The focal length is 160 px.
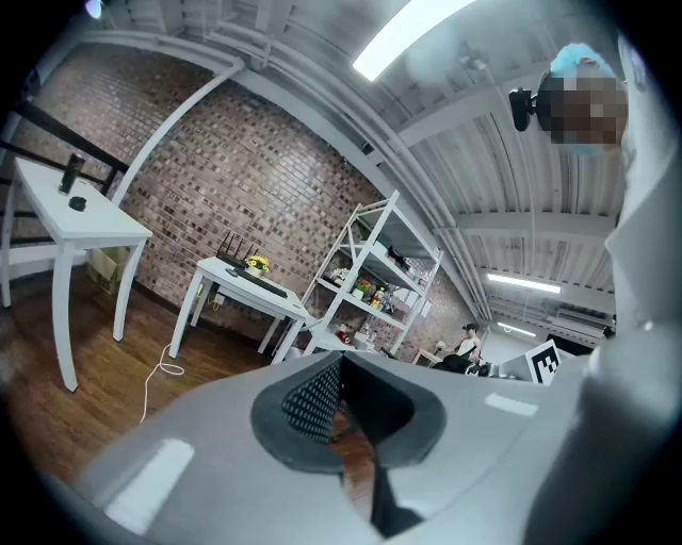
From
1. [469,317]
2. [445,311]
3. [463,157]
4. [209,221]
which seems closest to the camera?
[209,221]

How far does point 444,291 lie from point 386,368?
3.638 metres

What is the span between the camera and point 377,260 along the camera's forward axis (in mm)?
1373

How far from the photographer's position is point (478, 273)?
10.056 ft

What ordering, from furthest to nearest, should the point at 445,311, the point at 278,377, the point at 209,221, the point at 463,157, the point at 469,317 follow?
the point at 469,317, the point at 445,311, the point at 463,157, the point at 209,221, the point at 278,377

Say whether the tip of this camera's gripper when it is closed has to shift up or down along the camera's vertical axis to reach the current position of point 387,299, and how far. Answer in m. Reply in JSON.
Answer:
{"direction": "down", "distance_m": 0.223}

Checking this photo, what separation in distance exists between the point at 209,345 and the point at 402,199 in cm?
284.0

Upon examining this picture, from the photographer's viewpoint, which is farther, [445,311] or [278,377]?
[445,311]

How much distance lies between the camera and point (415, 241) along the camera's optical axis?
60.34 inches

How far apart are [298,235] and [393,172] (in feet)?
5.345

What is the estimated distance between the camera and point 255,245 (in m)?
1.413

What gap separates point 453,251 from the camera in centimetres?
243.0

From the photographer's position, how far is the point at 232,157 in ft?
3.860

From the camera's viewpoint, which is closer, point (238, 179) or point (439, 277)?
point (238, 179)

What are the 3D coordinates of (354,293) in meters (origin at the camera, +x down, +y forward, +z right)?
(0.197, 1.407, 0.136)

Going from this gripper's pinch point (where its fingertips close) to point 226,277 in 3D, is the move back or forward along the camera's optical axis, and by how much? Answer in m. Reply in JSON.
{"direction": "forward", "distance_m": 0.749}

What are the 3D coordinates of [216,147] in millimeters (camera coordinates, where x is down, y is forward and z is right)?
(-1182, 1085, -1162)

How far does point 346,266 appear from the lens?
1870 millimetres

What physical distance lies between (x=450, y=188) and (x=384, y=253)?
5.374 feet

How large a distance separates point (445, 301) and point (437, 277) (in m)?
0.752

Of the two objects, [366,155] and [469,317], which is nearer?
[366,155]

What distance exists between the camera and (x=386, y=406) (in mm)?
62

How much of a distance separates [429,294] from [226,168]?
3.431 m

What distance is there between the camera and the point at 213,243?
4.073 feet

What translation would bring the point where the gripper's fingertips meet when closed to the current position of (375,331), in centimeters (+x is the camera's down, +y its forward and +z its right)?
(83.0, 211.7, 52.5)

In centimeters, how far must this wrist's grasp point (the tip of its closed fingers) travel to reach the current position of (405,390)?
5.8

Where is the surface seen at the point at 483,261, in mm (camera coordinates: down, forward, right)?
(-201, 2693, 3002)
